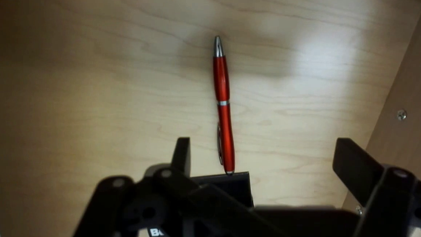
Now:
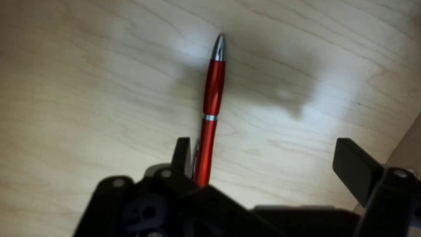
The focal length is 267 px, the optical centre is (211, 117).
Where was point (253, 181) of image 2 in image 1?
[271, 147]
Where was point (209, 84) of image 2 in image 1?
[217, 77]
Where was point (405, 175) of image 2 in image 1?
on the gripper
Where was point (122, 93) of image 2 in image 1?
[150, 99]
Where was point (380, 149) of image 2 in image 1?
[373, 97]
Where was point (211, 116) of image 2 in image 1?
[224, 102]
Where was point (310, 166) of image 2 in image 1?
[316, 125]
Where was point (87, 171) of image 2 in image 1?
[137, 165]
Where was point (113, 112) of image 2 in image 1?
[147, 115]
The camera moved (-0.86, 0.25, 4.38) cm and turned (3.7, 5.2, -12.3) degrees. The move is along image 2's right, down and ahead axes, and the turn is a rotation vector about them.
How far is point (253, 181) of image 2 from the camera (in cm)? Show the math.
In image 1: (271, 147)
Lens distortion: small
With the camera's turn undone = (271, 147) rotated by (-3.7, -5.2, 12.3) degrees = (237, 173)
Shift in x = 237 − 253 = -16 px
Pixels from centre = 237 − 211 = 26 px
Depth = (focal length × move right − pixels from centre × move ahead) / shift = (267 × (-0.86) − 26 × 4.38) / (-16) = (-229.62 − 113.88) / (-16) = -343.5 / (-16) = 21.5 cm
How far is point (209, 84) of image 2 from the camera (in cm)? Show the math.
In image 1: (217, 77)
Lens distortion: small
With the camera's turn undone = (217, 77) rotated by (-3.7, -5.2, 12.3) degrees = (199, 94)
Shift in x = 199 − 209 = -10 px
Pixels from centre = 199 − 211 = -12 px
Depth = (focal length × move right − pixels from centre × move ahead) / shift = (267 × (-0.86) − (-12) × 4.38) / (-10) = (-229.62 − (-52.56)) / (-10) = -177.06 / (-10) = 17.7 cm
